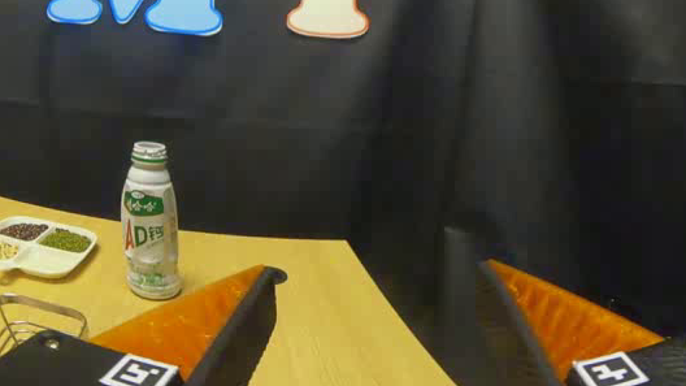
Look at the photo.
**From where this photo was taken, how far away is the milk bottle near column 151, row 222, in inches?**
Somewhere near 16in.

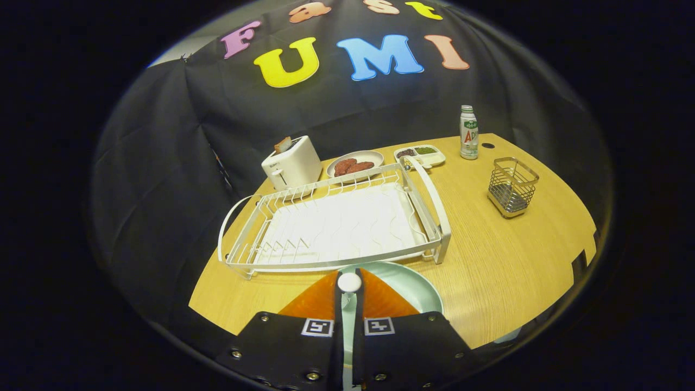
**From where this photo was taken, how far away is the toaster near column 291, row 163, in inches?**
Somewhere near 18in.

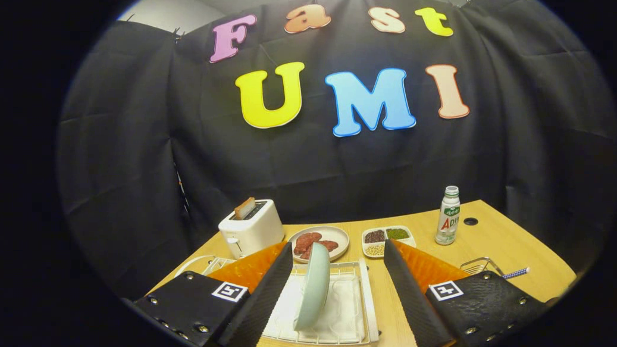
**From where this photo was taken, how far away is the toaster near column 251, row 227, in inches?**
Somewhere near 19in.

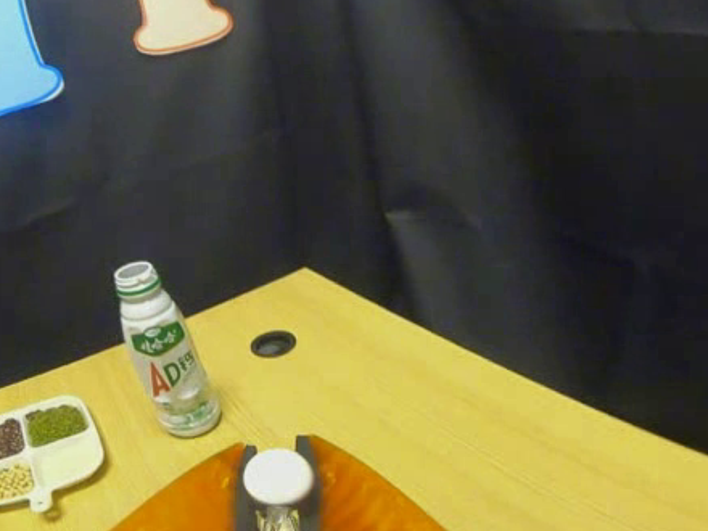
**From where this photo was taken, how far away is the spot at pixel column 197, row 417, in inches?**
Somewhere near 17in.

